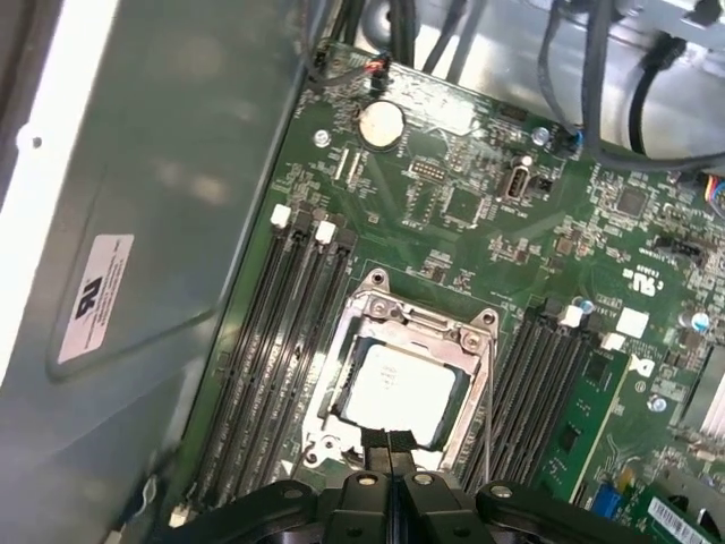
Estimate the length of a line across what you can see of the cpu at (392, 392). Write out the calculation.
True size ≈ 4.5 cm
Edge pixels: (354, 379), (444, 411)
Size in pixels = √((444 - 354)² + (411 - 379)²) = 96 px
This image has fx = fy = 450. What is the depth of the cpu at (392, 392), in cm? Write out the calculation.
Depth = focal length × true size / size in pixels = 450 × 4.5 / 96 = 21.1 cm
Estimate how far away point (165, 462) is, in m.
0.218
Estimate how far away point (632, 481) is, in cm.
20.7
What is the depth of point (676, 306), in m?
0.215
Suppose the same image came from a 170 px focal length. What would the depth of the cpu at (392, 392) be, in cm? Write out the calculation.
Depth = focal length × true size / size in pixels = 170 × 4.5 / 96 = 8.0 cm
